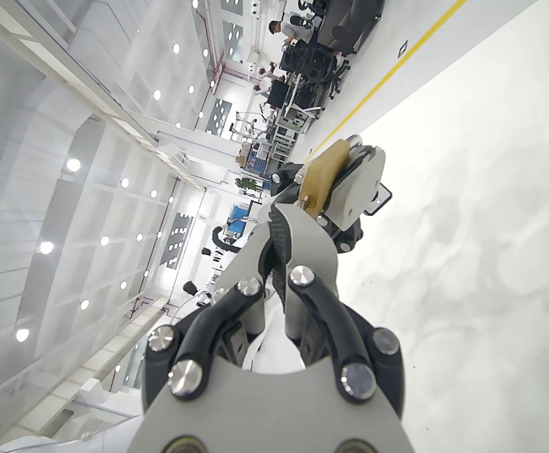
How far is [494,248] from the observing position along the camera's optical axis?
21.6 cm

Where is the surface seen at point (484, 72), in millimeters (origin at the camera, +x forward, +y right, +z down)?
(273, 263, -192)

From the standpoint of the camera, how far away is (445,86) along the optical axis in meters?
0.34

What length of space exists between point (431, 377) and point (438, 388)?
0.040 ft

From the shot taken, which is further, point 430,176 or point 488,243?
point 430,176

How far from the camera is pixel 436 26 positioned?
157.5 cm

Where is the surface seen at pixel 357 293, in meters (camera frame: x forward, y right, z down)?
(0.431, 0.152, 0.120)

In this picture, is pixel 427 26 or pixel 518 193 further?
pixel 427 26

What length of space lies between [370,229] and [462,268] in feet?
0.67

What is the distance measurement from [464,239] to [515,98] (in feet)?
0.51

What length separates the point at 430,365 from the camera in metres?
0.25

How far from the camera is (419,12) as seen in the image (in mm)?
1865

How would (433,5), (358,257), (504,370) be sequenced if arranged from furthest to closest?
1. (433,5)
2. (358,257)
3. (504,370)

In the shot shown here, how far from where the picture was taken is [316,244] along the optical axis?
0.10 m

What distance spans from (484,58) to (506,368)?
350 millimetres

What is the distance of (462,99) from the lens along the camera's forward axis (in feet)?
0.99

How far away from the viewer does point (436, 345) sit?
0.819ft

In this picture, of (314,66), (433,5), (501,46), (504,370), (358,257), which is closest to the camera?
(504,370)

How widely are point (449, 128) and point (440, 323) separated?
9.97 inches

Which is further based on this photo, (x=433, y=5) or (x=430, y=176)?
(x=433, y=5)

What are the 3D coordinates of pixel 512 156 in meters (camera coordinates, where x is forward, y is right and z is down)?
(0.219, 0.233, -0.068)

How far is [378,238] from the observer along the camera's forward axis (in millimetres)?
414

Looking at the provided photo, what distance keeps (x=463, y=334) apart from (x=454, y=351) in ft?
0.06
